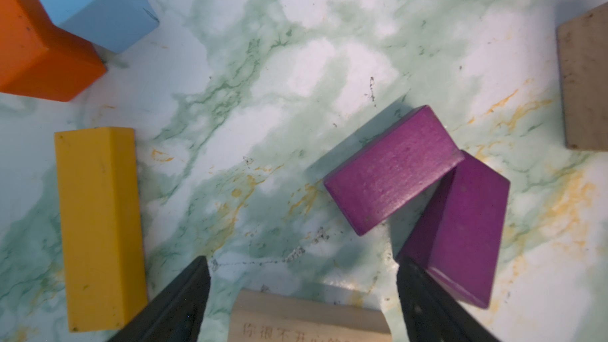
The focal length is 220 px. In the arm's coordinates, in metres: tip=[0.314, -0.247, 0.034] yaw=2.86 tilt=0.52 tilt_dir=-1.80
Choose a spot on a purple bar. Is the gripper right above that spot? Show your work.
Purple bar: at (394, 172)
Where the gripper would land: (299, 244)
Gap right in the picture ≈ 0.044 m
Gap up in the picture ≈ 0.037 m
Picture right, in the arm's axes = (cos(yaw), sin(yaw)) = (cos(2.86), sin(2.86)) = (-0.961, 0.278)
Picture up, in the arm's axes = (-sin(yaw), cos(yaw)) = (-0.278, -0.961)
Move = gap right * picture right + gap up * picture up = 0.044 * (-0.961, 0.278) + 0.037 * (-0.278, -0.961) = (-0.053, -0.023) m
Target = tip + move = (0.314, -0.247) + (-0.053, -0.023) = (0.261, -0.270) m
Distance to move = sqrt((-0.053)^2 + (-0.023)^2) = 0.058 m
Lined up (within 0.02 m)? 0.058 >= 0.02, so no
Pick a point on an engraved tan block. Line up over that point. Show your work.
Engraved tan block: at (310, 323)
Where the gripper would land: (299, 244)
Gap right in the picture ≈ 0.005 m
Gap up in the picture ≈ -0.029 m
Picture right, in the arm's axes = (cos(yaw), sin(yaw)) = (cos(2.86), sin(2.86)) = (-0.961, 0.278)
Picture up, in the arm's axes = (-sin(yaw), cos(yaw)) = (-0.278, -0.961)
Move = gap right * picture right + gap up * picture up = 0.005 * (-0.961, 0.278) + (-0.029) * (-0.278, -0.961) = (0.003, 0.029) m
Target = tip + move = (0.314, -0.247) + (0.003, 0.029) = (0.317, -0.218) m
Distance to move = sqrt(0.003^2 + 0.029^2) = 0.029 m
Lined up before the move (within 0.02 m)? 0.029 >= 0.02, so no
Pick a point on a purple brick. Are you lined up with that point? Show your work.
Purple brick: at (455, 226)
Where the gripper would land: (299, 244)
Gap right in the picture ≈ 0.070 m
Gap up in the picture ≈ 0.014 m
Picture right, in the arm's axes = (cos(yaw), sin(yaw)) = (cos(2.86), sin(2.86)) = (-0.961, 0.278)
Picture up, in the arm's axes = (-sin(yaw), cos(yaw)) = (-0.278, -0.961)
Move = gap right * picture right + gap up * picture up = 0.070 * (-0.961, 0.278) + 0.014 * (-0.278, -0.961) = (-0.071, 0.006) m
Target = tip + move = (0.314, -0.247) + (-0.071, 0.006) = (0.243, -0.241) m
Distance to move = sqrt((-0.071)^2 + 0.006^2) = 0.071 m
Lined up (within 0.02 m)? 0.071 >= 0.02, so no
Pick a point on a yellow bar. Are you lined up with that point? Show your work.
Yellow bar: at (99, 226)
Where the gripper would land: (299, 244)
Gap right in the picture ≈ -0.095 m
Gap up in the picture ≈ 0.013 m
Picture right, in the arm's axes = (cos(yaw), sin(yaw)) = (cos(2.86), sin(2.86)) = (-0.961, 0.278)
Picture up, in the arm's axes = (-sin(yaw), cos(yaw)) = (-0.278, -0.961)
Move = gap right * picture right + gap up * picture up = -0.095 * (-0.961, 0.278) + 0.013 * (-0.278, -0.961) = (0.088, -0.039) m
Target = tip + move = (0.314, -0.247) + (0.088, -0.039) = (0.402, -0.286) m
Distance to move = sqrt(0.088^2 + (-0.039)^2) = 0.096 m
Lined up (within 0.02 m)? 0.096 >= 0.02, so no
